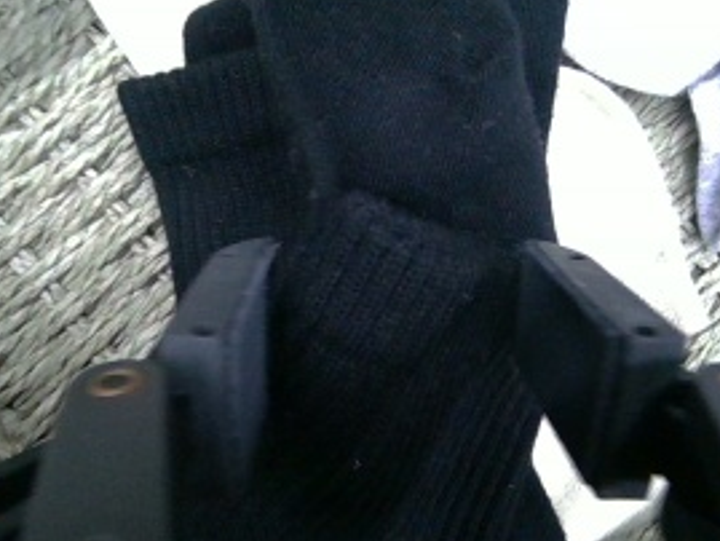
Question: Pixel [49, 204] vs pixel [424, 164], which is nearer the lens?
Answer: pixel [424, 164]

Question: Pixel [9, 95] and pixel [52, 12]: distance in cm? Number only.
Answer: 2.2

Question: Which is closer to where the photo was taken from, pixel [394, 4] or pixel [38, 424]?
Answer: pixel [394, 4]

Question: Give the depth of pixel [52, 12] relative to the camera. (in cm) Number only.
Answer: 13.7

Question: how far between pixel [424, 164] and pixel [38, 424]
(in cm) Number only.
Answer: 11.5

